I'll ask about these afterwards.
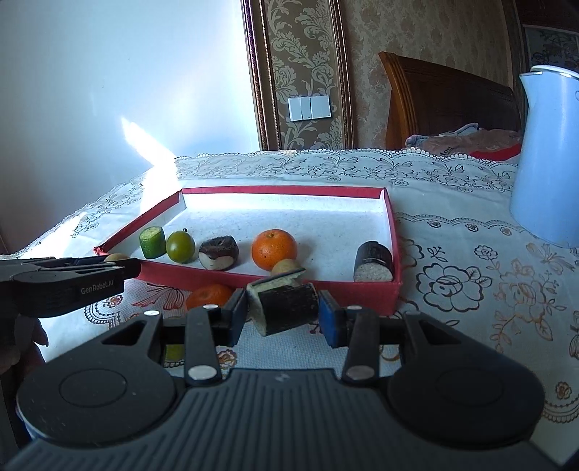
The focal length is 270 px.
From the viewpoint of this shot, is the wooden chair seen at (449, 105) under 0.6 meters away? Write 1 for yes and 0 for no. 0
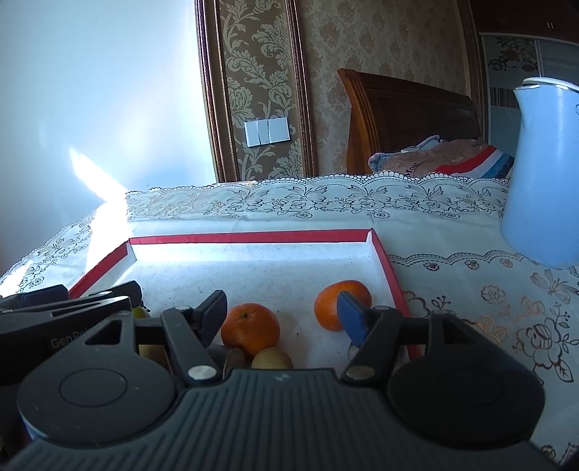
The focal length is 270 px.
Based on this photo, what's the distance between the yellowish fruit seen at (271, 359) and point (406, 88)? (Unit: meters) approximately 1.607 meters
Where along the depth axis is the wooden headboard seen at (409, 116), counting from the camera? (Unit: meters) approximately 1.262 meters
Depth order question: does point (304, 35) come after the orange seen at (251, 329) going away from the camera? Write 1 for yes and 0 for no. 1
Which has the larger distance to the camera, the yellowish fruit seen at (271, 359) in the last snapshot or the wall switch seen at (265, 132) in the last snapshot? the wall switch
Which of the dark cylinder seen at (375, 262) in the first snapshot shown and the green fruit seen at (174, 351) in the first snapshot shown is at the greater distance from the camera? the dark cylinder
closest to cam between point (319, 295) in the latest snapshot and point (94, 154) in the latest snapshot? point (319, 295) in the latest snapshot
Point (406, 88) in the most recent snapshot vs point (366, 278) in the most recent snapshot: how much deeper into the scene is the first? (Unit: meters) approximately 1.018 meters
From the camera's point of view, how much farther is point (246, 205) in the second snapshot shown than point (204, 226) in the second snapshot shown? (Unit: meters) approximately 0.080 meters
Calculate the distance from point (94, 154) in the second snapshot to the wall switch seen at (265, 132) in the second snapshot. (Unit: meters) approximately 0.600 meters
